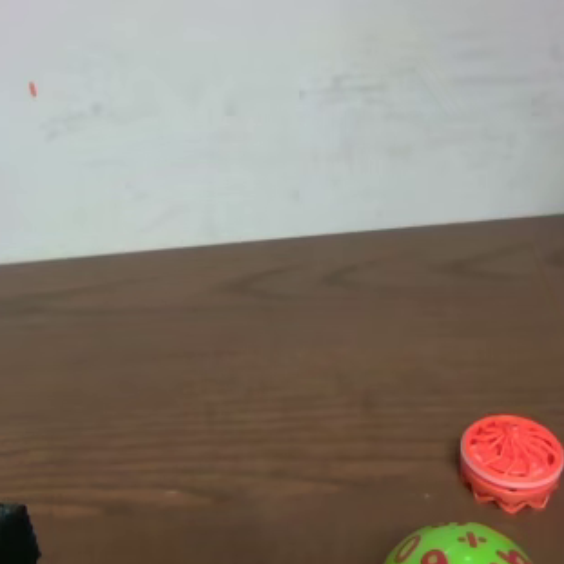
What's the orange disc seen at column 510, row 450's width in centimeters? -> 4.9
